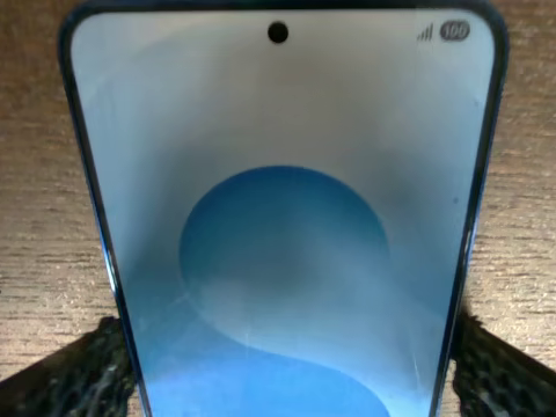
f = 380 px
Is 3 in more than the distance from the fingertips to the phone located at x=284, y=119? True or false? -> true
